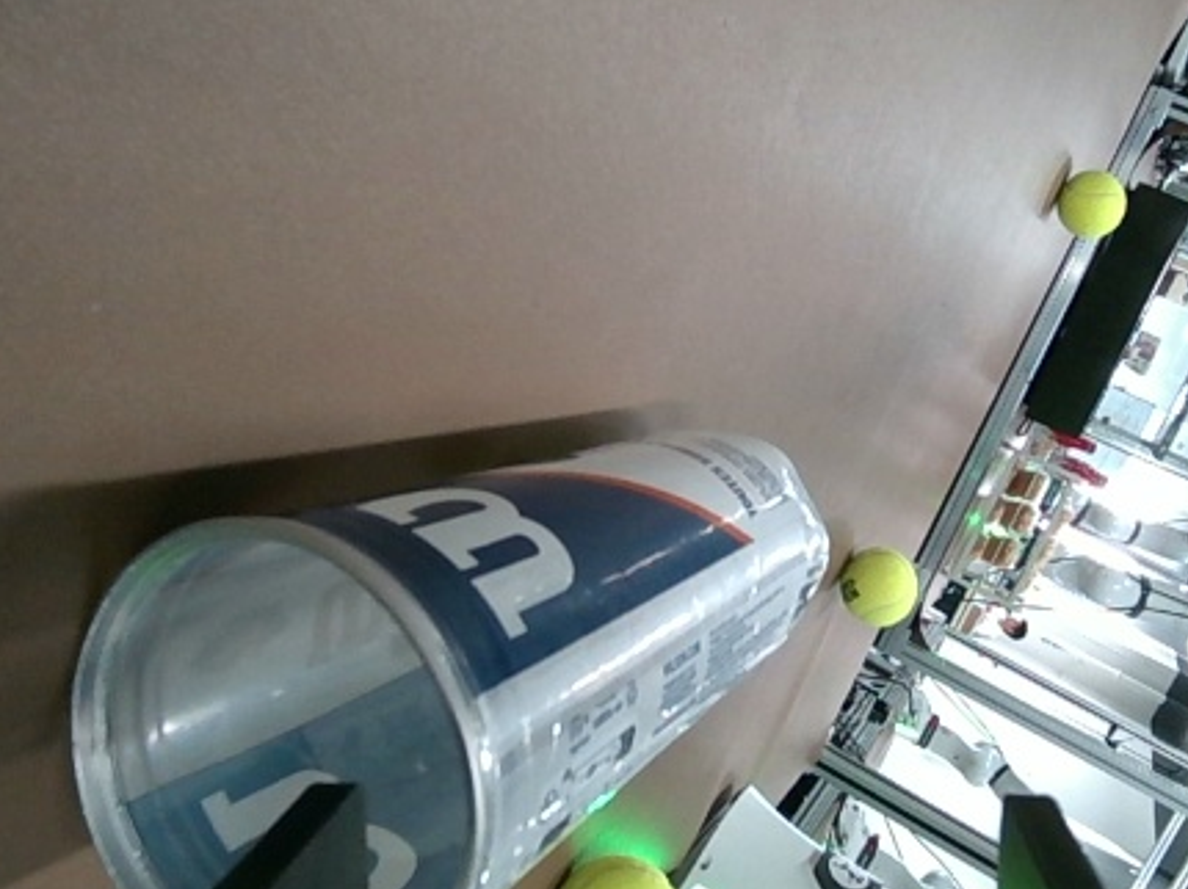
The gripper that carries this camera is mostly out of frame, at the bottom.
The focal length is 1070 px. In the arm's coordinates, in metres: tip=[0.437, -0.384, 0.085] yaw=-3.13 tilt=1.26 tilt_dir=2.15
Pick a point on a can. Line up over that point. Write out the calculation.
Can: at (493, 683)
Spot straight below the gripper: (515, 748)
Offset right in the image ≈ 0.006 m, after correcting for the viewing angle (in raw pixels, the point is left of the landing spot)
Offset up in the image ≈ 0.010 m
Image right, in the arm's axes = (cos(yaw), sin(yaw)) = (cos(-3.13), sin(-3.13)) = (-1.000, -0.012)
Image up, in the arm's axes = (-sin(yaw), cos(yaw)) = (0.012, -1.000)
Move = offset right · image right + offset up · image up = 0.006 · (-1.000, -0.012) + 0.010 · (0.012, -1.000) = (-0.006, -0.010) m
Goal = tip + move = (0.437, -0.384) + (-0.006, -0.010) = (0.431, -0.394) m
Distance to move = √((-0.006)² + (-0.010)²) = 0.012 m
Lined up before moving (within 0.02 m)? 0.012 < 0.02, so yes
